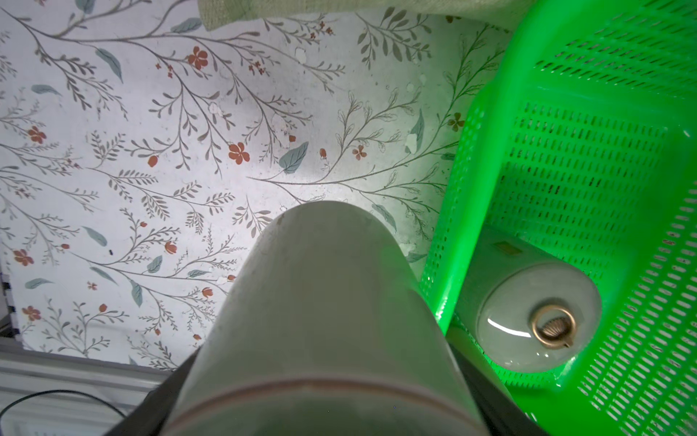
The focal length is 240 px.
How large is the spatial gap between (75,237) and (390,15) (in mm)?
350

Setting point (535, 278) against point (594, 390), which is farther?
point (594, 390)

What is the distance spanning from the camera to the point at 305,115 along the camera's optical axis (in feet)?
0.691

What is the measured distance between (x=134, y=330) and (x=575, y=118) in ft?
1.549

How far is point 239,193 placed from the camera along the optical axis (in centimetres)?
22.9

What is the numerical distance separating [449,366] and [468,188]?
0.097 m

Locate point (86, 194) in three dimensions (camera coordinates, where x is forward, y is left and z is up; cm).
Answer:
(23.1, 23.4, 1.9)

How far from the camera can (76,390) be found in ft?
0.957

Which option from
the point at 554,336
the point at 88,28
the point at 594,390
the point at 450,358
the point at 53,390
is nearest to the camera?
the point at 450,358

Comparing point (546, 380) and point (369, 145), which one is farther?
point (546, 380)

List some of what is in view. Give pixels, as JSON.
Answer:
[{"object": "tea canister", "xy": [325, 302]}]

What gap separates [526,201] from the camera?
0.222m

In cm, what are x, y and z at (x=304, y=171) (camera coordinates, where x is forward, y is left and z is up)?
(22.3, 2.6, 3.8)

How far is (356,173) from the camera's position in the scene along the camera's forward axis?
0.223m

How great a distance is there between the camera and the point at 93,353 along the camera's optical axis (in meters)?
0.284

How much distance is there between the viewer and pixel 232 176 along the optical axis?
8.87 inches

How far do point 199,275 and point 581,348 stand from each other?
12.36 inches

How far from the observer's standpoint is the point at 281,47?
0.647 feet
